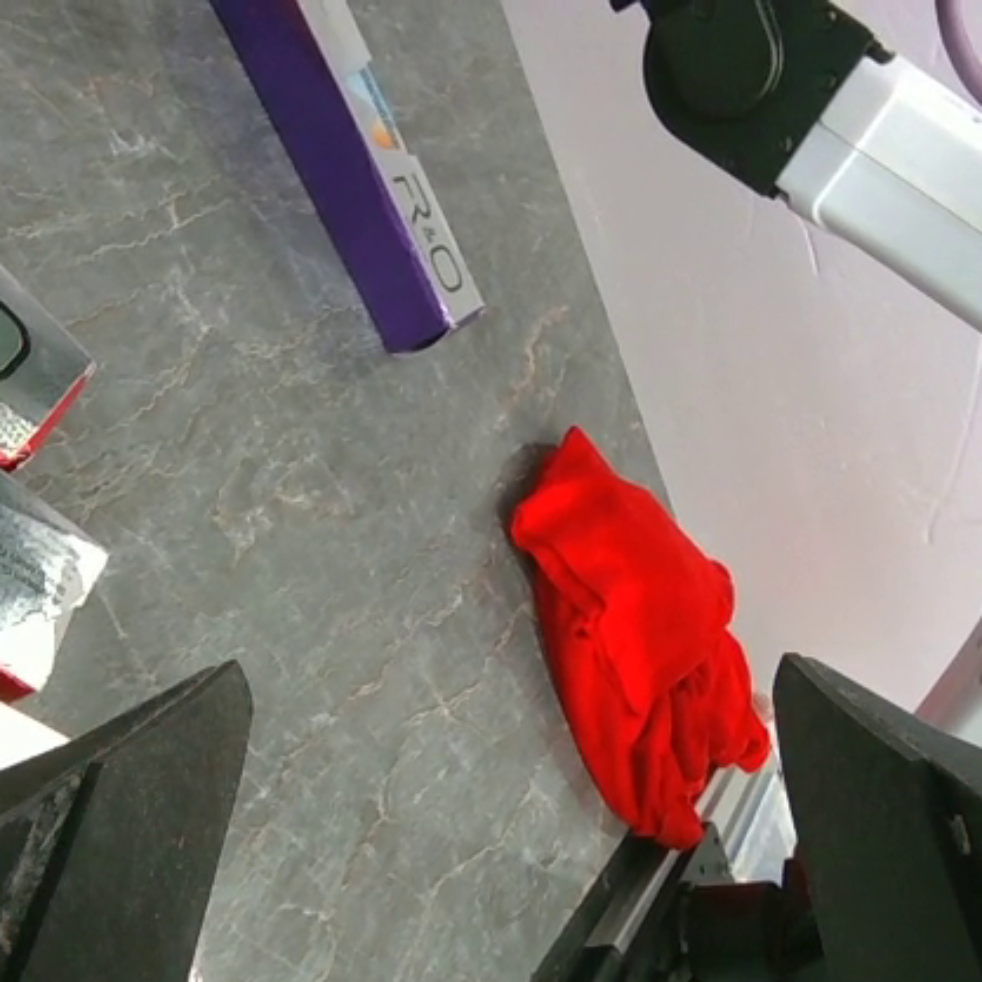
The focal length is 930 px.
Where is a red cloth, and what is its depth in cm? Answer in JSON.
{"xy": [634, 606], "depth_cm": 53.7}
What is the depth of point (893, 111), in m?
0.296
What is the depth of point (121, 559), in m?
0.305
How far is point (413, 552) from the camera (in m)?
0.448
